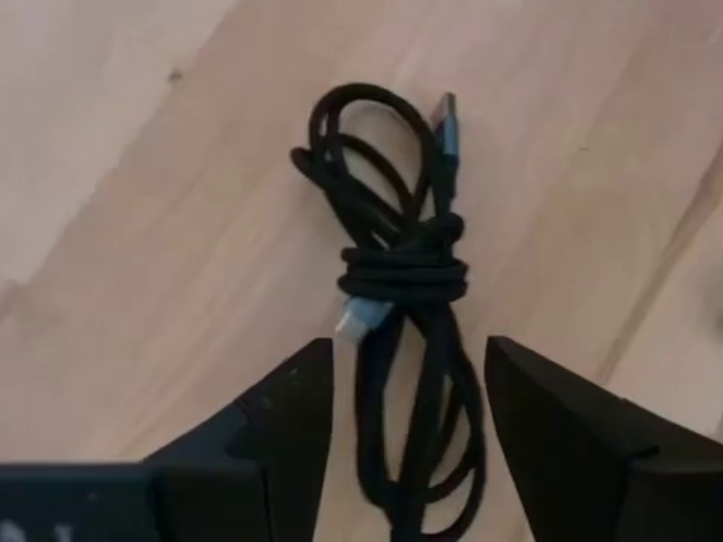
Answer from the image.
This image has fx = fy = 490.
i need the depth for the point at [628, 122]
~7.6 in
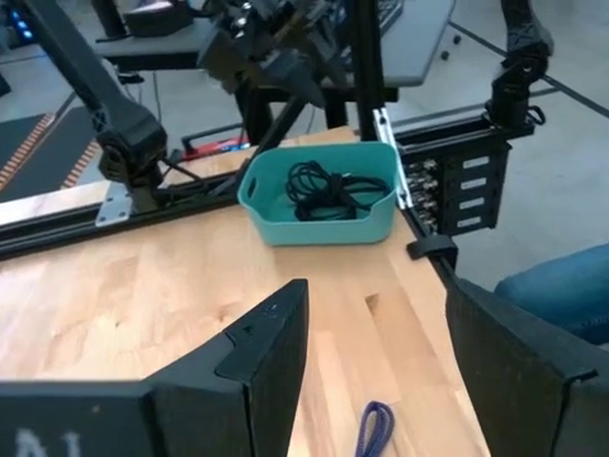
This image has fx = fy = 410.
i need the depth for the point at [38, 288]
~23.2 in
